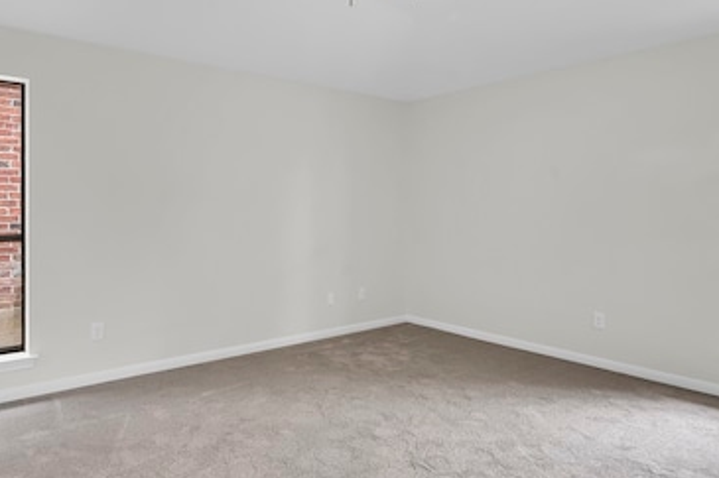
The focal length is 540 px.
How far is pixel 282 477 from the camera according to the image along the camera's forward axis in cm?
266

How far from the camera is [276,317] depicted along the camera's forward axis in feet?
16.4

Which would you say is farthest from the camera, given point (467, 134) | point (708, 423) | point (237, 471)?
point (467, 134)

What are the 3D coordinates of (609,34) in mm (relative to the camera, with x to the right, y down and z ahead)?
(1802, -1502, 4017)

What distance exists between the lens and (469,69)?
490cm

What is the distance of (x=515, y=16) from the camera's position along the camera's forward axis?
3853mm

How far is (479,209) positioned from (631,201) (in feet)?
4.52

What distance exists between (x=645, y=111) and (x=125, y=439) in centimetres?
426

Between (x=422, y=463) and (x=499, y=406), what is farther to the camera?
(x=499, y=406)

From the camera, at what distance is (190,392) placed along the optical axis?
374 centimetres

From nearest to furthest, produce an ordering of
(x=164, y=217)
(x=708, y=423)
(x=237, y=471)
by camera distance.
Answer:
(x=237, y=471)
(x=708, y=423)
(x=164, y=217)

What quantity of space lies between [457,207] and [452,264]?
1.93ft

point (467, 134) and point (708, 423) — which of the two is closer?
point (708, 423)

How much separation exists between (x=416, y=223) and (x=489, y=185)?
980 millimetres

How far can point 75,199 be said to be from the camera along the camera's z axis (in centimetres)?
365

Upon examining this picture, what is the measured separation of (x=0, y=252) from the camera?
3.67 meters

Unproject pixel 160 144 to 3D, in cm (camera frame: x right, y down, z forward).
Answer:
(-158, -75, 409)

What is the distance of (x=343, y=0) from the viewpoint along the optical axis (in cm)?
361

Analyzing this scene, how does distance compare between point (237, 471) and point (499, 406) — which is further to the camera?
point (499, 406)

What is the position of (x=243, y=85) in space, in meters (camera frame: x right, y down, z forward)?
(-1.04, -1.36, 4.61)

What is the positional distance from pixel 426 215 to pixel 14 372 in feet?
13.1

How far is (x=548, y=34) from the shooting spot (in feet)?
13.4

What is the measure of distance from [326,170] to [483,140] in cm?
156
